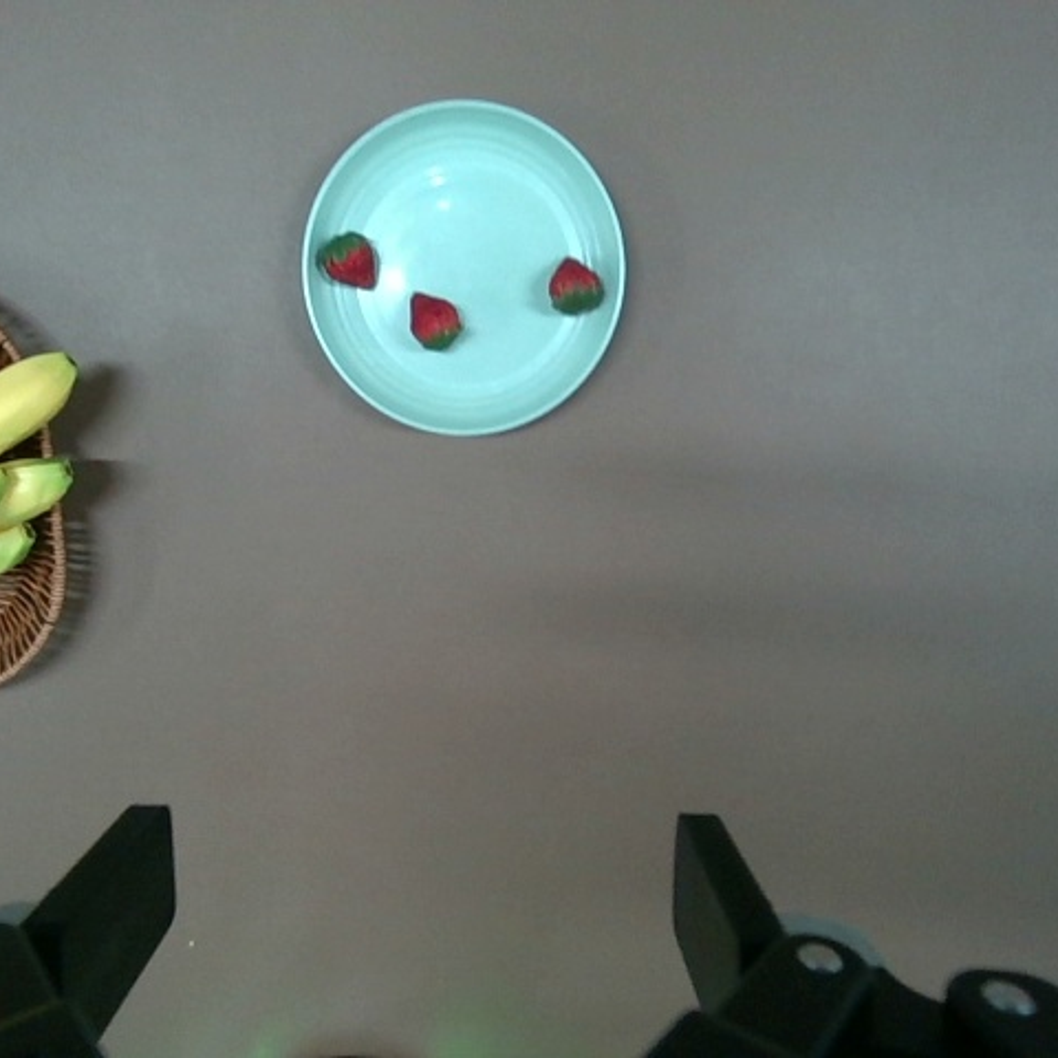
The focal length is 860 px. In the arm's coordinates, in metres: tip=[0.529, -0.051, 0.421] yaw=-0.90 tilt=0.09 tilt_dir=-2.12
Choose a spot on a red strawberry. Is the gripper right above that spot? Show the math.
Red strawberry: at (347, 258)
Where the gripper would land: (443, 522)
Gap right in the image ≈ -0.054 m
Gap up in the image ≈ 0.169 m
Image right, in the arm's axes = (cos(yaw), sin(yaw)) = (cos(-0.90), sin(-0.90)) = (0.622, -0.783)
Image up, in the arm's axes = (-sin(yaw), cos(yaw)) = (0.783, 0.622)
Move = gap right × image right + gap up × image up = -0.054 × (0.622, -0.783) + 0.169 × (0.783, 0.622) = (0.099, 0.147) m
Goal = tip + move = (0.529, -0.051) + (0.099, 0.147) = (0.628, 0.096) m
Length of the move = √(0.099² + 0.147²) = 0.177 m
Lined up (within 0.02 m)? 0.177 ≥ 0.02, so no
